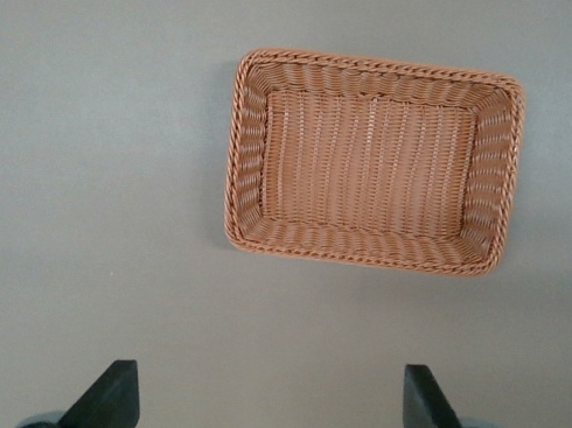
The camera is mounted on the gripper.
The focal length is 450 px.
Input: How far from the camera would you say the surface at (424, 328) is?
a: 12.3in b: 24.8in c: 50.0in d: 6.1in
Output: b
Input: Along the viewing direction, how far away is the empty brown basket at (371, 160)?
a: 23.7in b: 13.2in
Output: a
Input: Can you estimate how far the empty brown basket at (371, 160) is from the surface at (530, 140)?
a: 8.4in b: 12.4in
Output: a
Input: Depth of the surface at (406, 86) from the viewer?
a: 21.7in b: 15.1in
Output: a
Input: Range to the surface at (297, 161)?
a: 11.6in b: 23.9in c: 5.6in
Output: b
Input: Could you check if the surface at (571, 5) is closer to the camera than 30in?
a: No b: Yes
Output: b
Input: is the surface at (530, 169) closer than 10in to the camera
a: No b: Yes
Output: a
